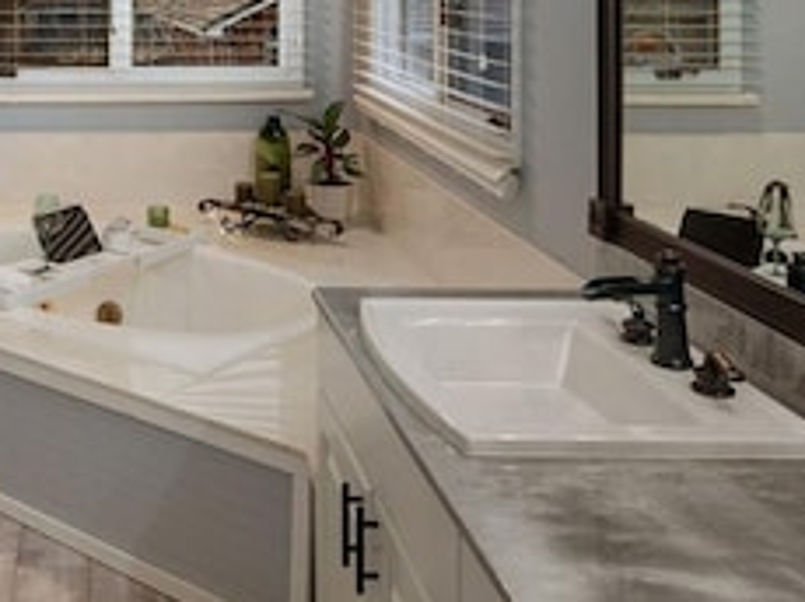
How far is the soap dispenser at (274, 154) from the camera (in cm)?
565.2
